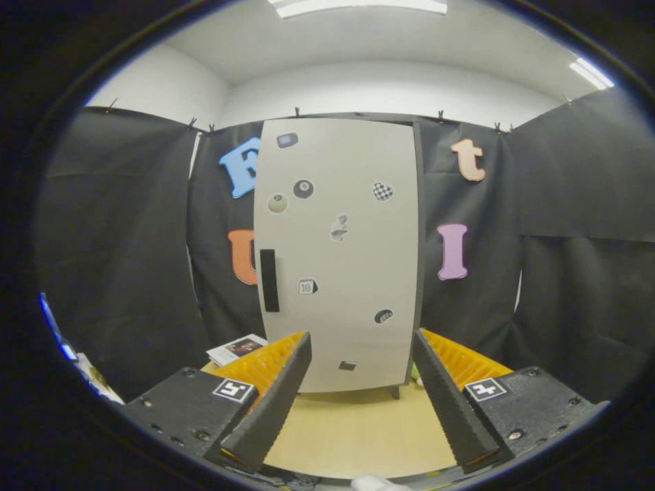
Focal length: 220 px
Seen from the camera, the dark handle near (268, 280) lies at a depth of 0.42 m.
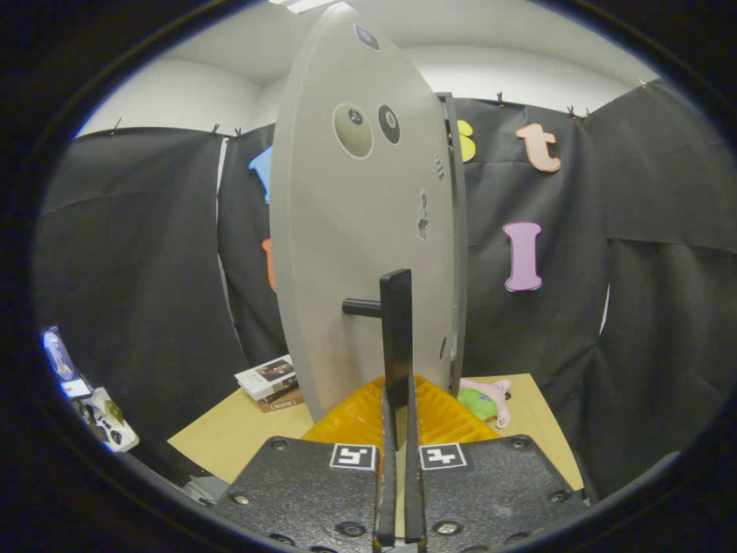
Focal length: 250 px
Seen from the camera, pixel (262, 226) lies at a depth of 0.78 m.
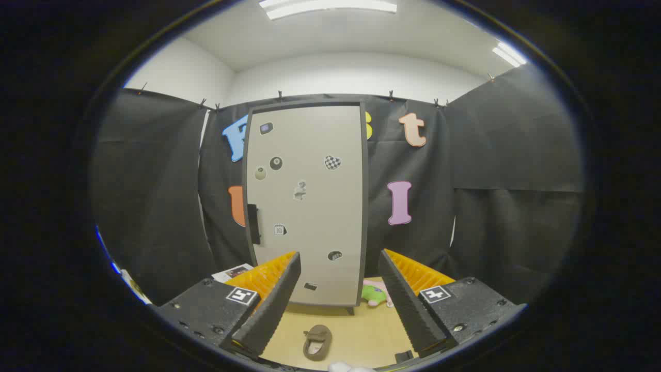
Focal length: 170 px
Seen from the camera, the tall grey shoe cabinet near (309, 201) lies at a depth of 0.49 m.
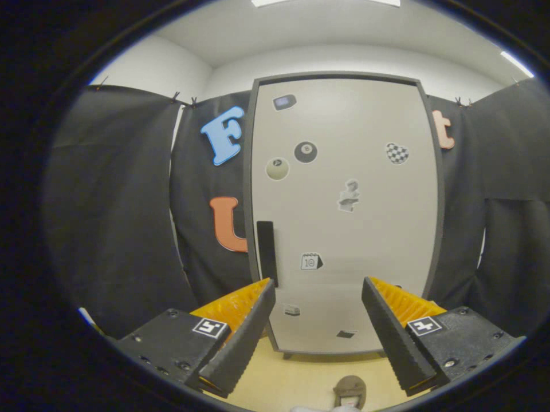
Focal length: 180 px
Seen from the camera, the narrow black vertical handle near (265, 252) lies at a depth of 0.38 m.
